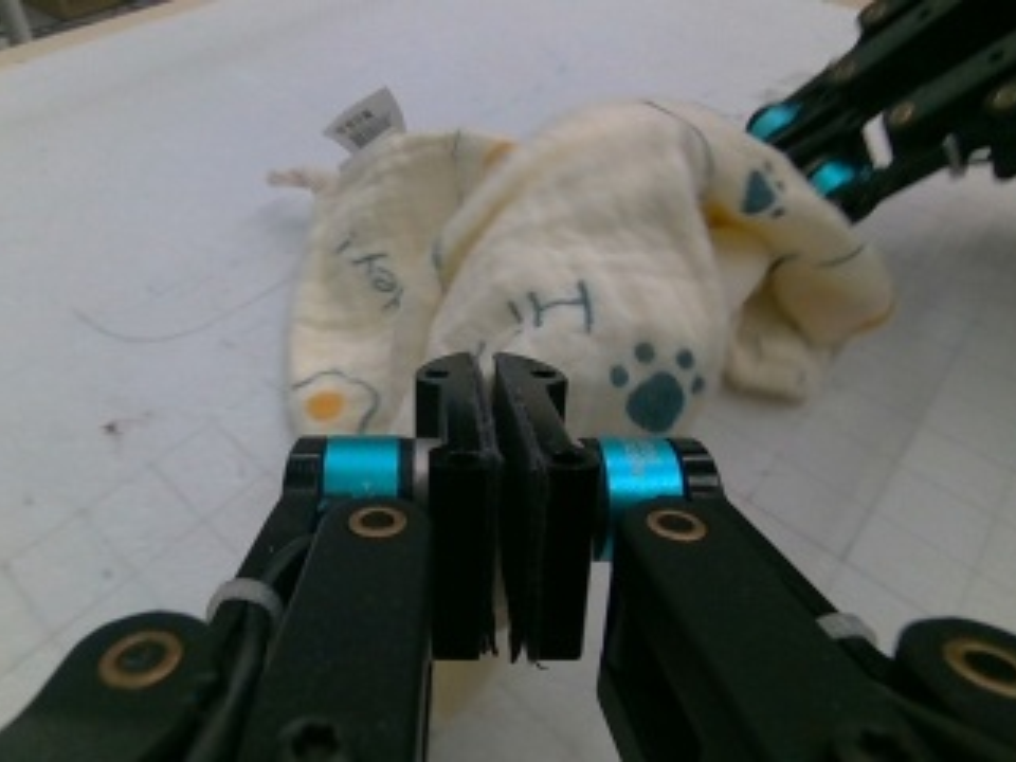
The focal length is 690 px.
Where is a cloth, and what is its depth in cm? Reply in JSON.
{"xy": [623, 249], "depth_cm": 14.2}
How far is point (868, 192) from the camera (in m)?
0.199
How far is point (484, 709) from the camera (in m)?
0.140
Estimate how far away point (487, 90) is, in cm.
33.4
